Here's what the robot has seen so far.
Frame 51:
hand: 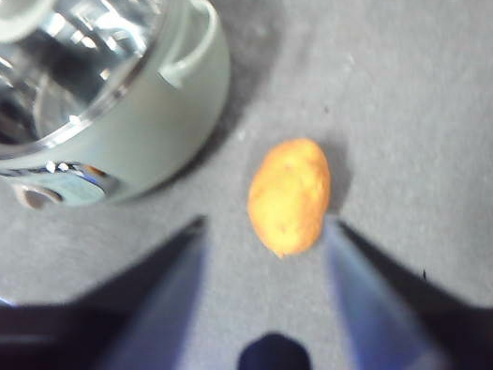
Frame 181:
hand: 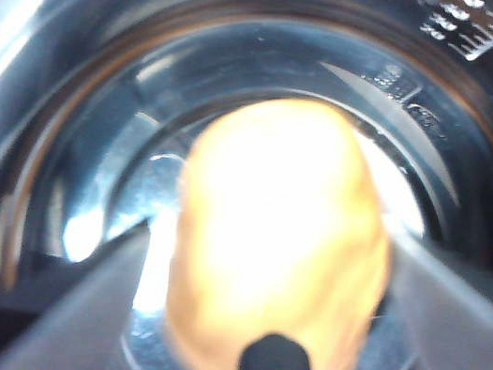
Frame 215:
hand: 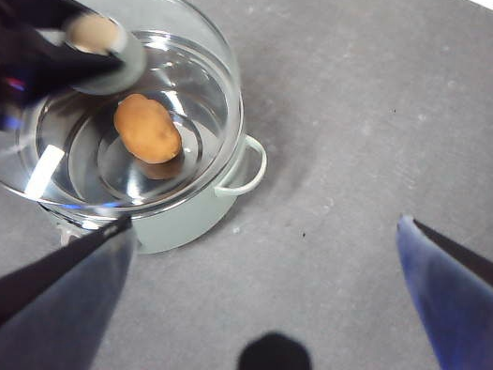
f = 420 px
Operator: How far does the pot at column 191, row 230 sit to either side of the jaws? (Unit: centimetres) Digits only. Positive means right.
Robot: -8.4
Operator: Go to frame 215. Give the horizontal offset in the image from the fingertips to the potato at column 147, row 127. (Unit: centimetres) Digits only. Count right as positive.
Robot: -13.6
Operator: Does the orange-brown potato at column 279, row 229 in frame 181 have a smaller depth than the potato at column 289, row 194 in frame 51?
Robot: Yes.
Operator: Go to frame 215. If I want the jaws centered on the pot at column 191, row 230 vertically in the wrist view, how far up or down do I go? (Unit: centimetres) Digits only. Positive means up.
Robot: -18.7
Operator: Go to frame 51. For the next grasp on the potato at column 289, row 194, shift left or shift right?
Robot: right
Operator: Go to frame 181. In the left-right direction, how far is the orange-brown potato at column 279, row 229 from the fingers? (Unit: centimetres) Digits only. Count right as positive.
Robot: +0.3
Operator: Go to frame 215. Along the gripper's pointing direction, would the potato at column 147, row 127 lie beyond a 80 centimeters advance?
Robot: No.
